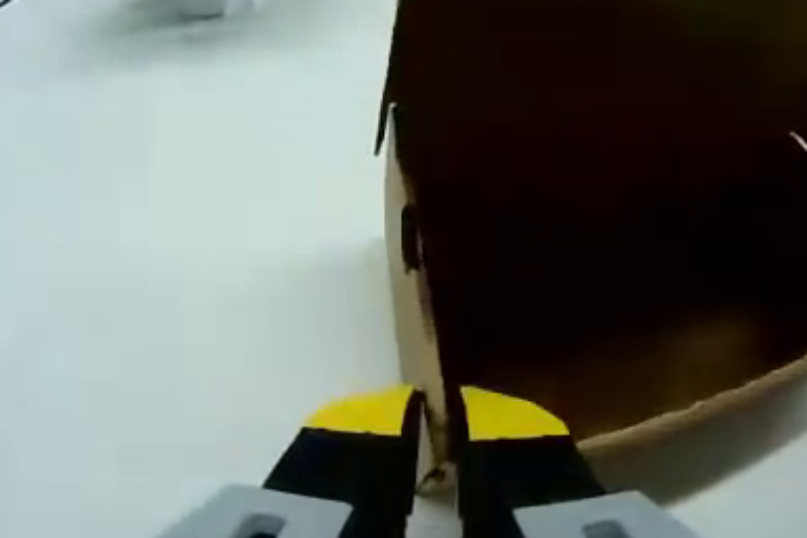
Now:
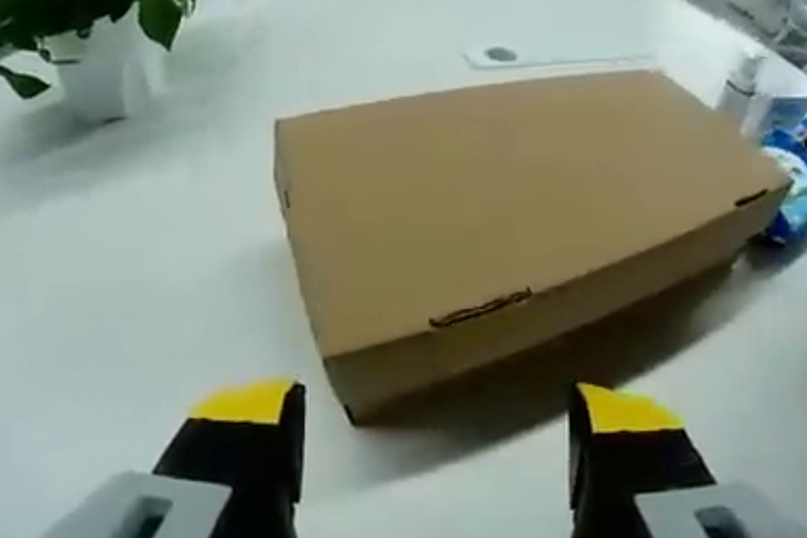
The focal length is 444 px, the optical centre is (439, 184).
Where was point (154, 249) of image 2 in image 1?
[237, 123]
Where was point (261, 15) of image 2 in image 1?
out of view
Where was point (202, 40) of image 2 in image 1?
out of view
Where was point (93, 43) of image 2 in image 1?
out of view
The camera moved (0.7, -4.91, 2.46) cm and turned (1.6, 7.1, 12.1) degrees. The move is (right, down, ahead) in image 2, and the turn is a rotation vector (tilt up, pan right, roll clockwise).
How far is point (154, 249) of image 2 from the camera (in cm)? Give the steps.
Same point in image 1: (237, 123)
Lens distortion: too large to triangulate
Estimated depth: about 28.1 cm
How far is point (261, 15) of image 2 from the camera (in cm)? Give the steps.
Same point in image 1: out of view, so can't triangulate
Estimated depth: about 65.9 cm
